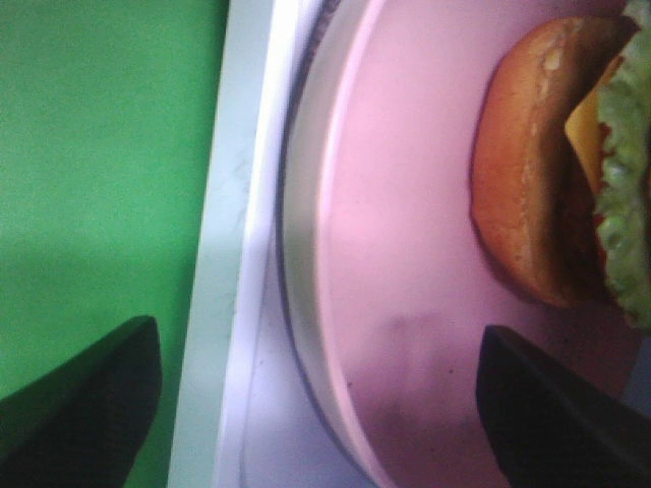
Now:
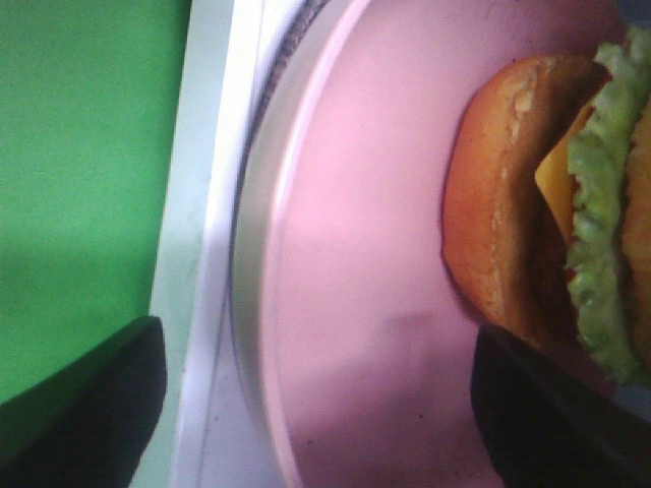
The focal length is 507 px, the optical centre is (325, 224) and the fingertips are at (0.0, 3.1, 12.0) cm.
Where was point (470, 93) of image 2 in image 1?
[499, 55]
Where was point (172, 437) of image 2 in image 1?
[221, 393]
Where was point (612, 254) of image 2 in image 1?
[639, 200]
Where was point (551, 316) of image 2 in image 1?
[577, 271]
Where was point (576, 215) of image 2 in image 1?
[605, 160]
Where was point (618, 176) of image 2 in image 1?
[647, 123]
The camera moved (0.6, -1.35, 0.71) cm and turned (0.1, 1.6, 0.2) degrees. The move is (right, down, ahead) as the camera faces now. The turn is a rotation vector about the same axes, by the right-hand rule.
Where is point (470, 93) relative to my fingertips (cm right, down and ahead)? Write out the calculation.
Same point in image 1: (499, 55)
Lens distortion: small
Without the rotation = (499, 55) rotated by (-0.1, -1.6, -0.2) degrees = (483, 57)
Disparity in y = 57 - 93 = -36 px
Pixels from centre = 57 - 224 = -167 px
Depth = (focal length * move down - pixels from centre * move ahead) / disparity = (507 * (-1.35) - (-167) * 0.71) / (-36) = (-684.45 - (-118.57)) / (-36) = -565.88 / (-36) = 15.7 cm
Right of the camera = (x - centre x) * depth / focal length = (470 - 325) * 15.7 / 507 = 4.5 cm
Down from the camera = (y - centre y) * depth / focal length = (93 - 224) * 15.7 / 507 = -4.1 cm
Offset = (right, down, depth) - fingertips = (4.5, -4.1, 15.7) - (0.0, 3.1, 12.0) = (4.5, -7.2, 3.7) cm
Would closing now pinch that exact spot? no
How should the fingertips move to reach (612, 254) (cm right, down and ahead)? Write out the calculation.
Same point in image 1: (639, 200)
Lens distortion: small
Without the rotation = (639, 200) rotated by (-0.1, -1.6, -0.2) degrees = (620, 200)
Disparity in y = 200 - 254 = -54 px
Pixels from centre = 200 - 224 = -24 px
Depth = (focal length * move down - pixels from centre * move ahead) / disparity = (507 * (-1.35) - (-24) * 0.71) / (-54) = (-684.45 - (-17.04)) / (-54) = -667.41 / (-54) = 12.4 cm
Right of the camera = (x - centre x) * depth / focal length = (612 - 325) * 12.4 / 507 = 7.0 cm
Down from the camera = (y - centre y) * depth / focal length = (254 - 224) * 12.4 / 507 = 0.7 cm
Offset = (right, down, depth) - fingertips = (7.0, 0.7, 12.4) - (0.0, 3.1, 12.0) = (7.0, -2.4, 0.4) cm
Would closing now pinch that exact spot? no
